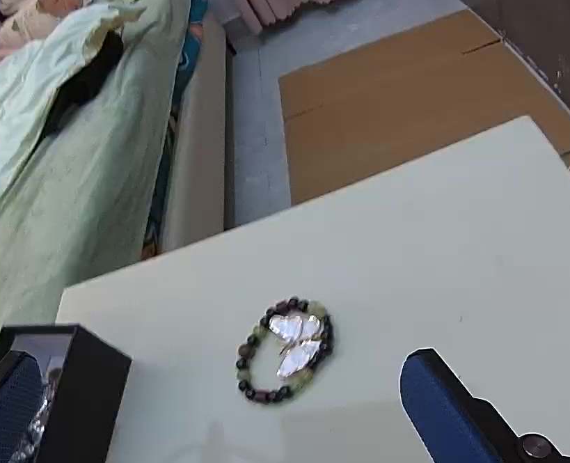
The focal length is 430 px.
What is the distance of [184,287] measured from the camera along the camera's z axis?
32.5cm

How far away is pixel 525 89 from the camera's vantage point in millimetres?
872

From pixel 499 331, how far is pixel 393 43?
3.931 ft

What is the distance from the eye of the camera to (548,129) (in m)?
0.782

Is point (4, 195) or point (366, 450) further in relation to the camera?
point (4, 195)

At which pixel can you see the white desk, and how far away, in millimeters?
(456, 253), 244 millimeters

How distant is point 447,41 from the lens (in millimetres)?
1099

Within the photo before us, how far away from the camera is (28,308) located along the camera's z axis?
1.321 feet

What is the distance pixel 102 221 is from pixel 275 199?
563 mm

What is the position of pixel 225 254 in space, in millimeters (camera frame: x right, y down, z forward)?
(-46, 18, 327)

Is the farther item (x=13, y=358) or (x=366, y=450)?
(x=366, y=450)

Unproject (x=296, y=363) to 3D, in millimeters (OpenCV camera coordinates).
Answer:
(8, 77, 243)

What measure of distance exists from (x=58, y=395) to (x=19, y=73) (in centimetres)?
118.8

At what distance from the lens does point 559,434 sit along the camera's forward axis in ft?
0.520

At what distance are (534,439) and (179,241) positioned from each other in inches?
25.25

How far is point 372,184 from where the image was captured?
0.305 m

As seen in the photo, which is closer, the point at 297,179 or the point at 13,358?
the point at 13,358

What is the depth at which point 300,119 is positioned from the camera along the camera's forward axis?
116.9 cm
